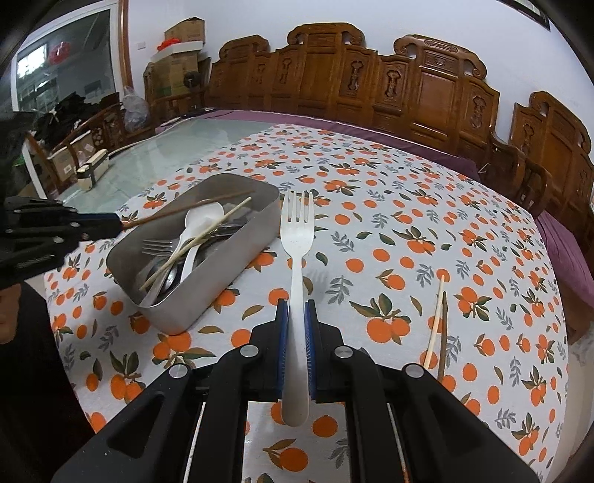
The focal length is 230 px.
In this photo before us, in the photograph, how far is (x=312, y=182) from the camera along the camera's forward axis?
0.393 metres

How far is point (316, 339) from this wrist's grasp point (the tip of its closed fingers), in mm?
40

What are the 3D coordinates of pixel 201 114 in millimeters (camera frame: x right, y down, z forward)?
(-736, -1067, 1454)

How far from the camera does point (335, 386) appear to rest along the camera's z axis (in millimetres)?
67

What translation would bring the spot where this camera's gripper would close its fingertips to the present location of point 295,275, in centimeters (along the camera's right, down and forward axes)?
(-0.1, -2.1, 1.4)

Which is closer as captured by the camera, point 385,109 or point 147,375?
point 147,375

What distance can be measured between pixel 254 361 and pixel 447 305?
9.21 inches

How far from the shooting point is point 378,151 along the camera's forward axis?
523 millimetres

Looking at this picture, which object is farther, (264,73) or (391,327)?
(264,73)

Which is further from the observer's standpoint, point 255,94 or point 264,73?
point 255,94

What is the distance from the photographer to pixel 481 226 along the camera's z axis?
31.9cm

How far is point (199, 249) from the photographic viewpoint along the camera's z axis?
25.6 centimetres

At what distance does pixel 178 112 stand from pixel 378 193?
6.108 ft

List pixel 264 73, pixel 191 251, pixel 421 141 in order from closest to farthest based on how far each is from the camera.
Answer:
pixel 191 251 → pixel 421 141 → pixel 264 73

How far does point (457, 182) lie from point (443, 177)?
0.137 feet

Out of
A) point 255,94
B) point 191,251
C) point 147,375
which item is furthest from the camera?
point 255,94

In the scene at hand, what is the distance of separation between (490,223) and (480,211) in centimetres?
3.6

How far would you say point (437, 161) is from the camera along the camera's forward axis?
31.68 inches

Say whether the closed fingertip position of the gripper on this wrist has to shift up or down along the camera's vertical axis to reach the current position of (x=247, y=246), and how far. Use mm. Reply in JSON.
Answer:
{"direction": "up", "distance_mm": 41}

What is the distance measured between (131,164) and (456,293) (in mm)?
837

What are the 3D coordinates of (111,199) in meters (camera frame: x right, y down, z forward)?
(-0.431, -0.119, 0.397)

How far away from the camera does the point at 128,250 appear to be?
0.220 meters

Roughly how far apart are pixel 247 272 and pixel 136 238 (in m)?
0.145

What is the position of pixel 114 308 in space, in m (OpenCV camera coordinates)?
(-0.219, 0.070, 0.205)

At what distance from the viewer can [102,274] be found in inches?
9.45

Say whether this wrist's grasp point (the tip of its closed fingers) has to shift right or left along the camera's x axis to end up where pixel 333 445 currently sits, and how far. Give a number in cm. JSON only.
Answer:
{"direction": "right", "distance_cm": 2.8}

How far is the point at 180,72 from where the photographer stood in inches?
51.57
